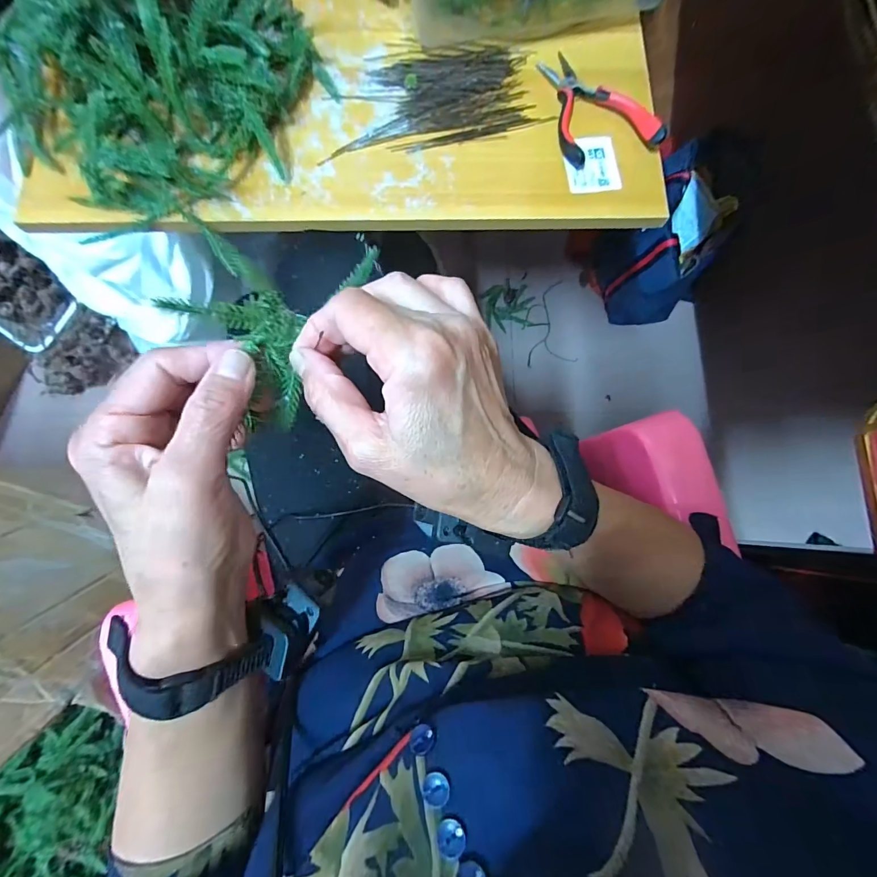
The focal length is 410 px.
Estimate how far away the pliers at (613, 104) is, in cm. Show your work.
Edge pixels: (545, 65), (577, 170)
Real size across the view ≈ 10.5 cm
Size in pixels = √((577 − 545)² + (170 − 65)²) = 110 px
Depth = focal length × real size / size in pixels = 410 × 10.5 / 110 = 39.1 cm
